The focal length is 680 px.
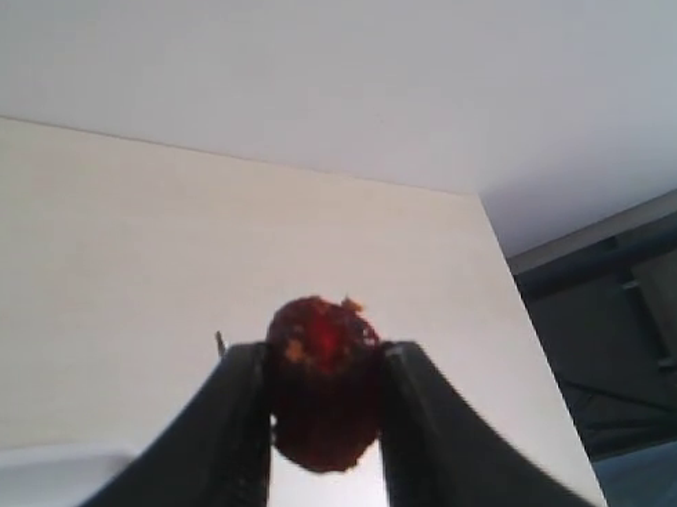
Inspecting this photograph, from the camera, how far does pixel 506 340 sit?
27.97 inches

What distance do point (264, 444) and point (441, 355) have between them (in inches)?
19.56

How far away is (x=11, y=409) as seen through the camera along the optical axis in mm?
291

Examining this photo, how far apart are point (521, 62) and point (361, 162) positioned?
151 mm

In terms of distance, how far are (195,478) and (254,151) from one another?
1.376 feet

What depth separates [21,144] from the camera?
0.346 m

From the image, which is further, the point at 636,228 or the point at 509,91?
the point at 636,228

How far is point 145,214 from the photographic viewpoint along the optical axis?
1.287ft

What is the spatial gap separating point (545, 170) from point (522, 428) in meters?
0.310

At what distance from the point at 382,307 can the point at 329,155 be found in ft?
0.423

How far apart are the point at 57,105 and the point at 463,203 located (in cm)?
51.1

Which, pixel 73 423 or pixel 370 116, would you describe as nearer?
pixel 73 423

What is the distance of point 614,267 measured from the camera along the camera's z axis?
210.4cm

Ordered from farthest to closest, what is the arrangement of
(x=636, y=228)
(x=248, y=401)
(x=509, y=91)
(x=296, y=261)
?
(x=636, y=228)
(x=509, y=91)
(x=296, y=261)
(x=248, y=401)

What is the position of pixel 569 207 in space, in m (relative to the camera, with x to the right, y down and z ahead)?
(0.360, -0.072, 1.073)

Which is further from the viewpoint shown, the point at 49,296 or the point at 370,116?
the point at 370,116

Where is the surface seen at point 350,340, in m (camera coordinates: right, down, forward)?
(0.002, 0.015, 0.116)

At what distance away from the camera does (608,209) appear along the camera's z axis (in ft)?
3.874

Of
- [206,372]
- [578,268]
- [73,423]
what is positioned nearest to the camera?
[73,423]

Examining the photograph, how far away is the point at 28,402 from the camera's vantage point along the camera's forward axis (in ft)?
0.977

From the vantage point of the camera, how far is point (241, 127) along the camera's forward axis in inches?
17.41

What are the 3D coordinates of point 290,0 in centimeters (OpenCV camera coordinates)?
(-2.4, -12.7, 33.5)

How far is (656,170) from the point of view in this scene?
1019 millimetres
